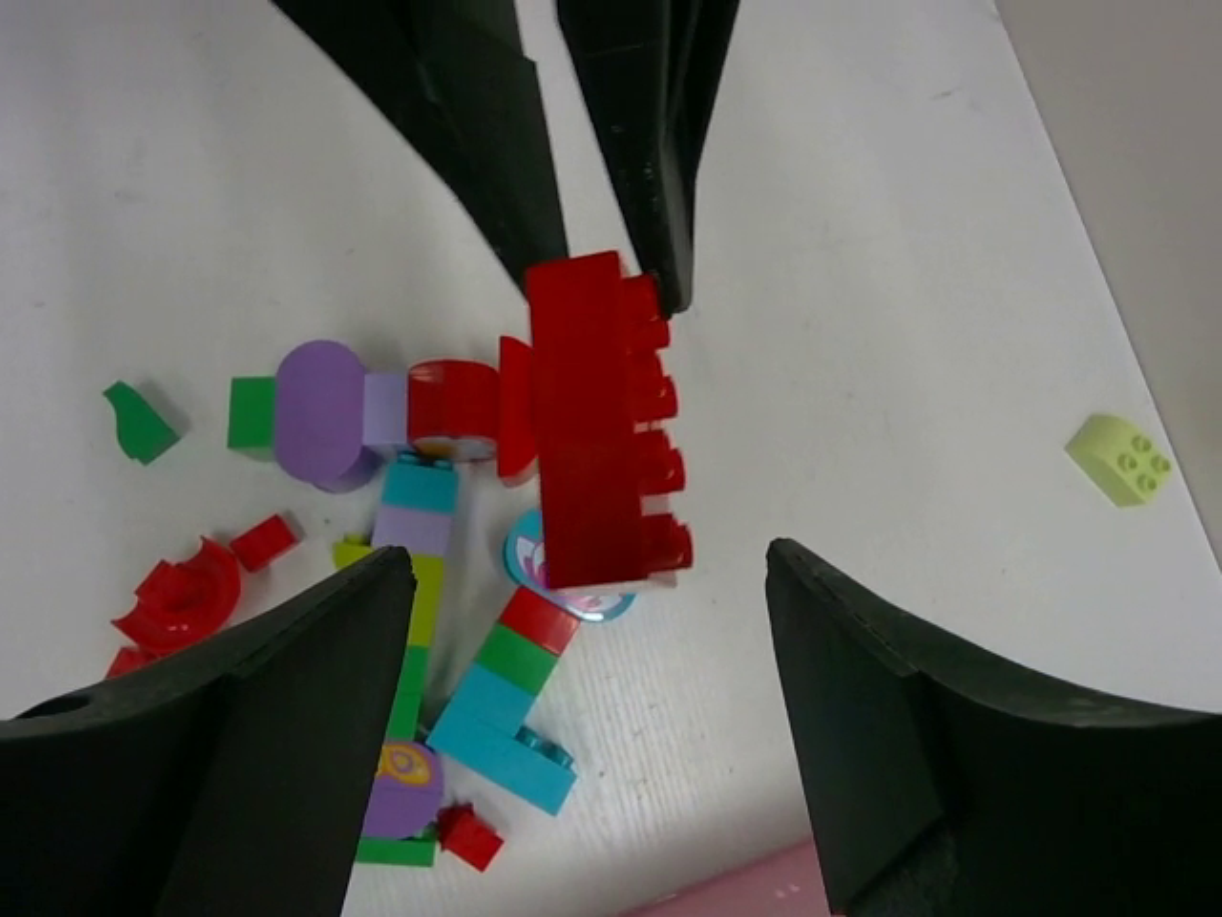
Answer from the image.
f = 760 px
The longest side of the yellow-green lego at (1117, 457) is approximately 0.053m.
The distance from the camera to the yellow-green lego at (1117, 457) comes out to 0.424m.
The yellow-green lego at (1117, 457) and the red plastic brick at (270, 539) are 0.450m apart.
